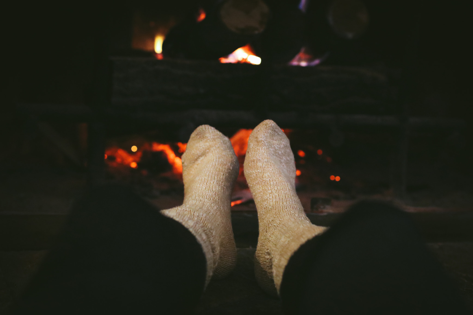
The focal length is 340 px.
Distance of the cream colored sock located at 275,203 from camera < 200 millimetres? No.
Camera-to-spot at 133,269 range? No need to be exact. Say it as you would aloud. Three hundred seven millimetres.
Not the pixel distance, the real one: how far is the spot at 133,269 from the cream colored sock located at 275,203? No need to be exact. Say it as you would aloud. Two hundred twenty millimetres.
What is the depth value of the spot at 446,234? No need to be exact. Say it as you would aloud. Six hundred eighty-four millimetres.
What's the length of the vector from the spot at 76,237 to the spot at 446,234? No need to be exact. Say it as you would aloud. Six hundred eighty-four millimetres.
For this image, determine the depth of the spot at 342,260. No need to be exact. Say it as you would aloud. Three hundred one millimetres.
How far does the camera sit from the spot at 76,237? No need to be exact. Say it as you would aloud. Three hundred six millimetres.
